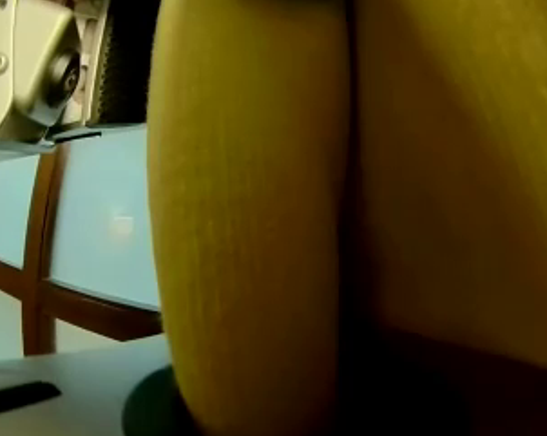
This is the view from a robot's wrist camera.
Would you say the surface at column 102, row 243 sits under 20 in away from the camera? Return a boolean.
True
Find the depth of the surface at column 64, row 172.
12.2 in.
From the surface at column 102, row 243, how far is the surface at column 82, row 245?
1.3 in.
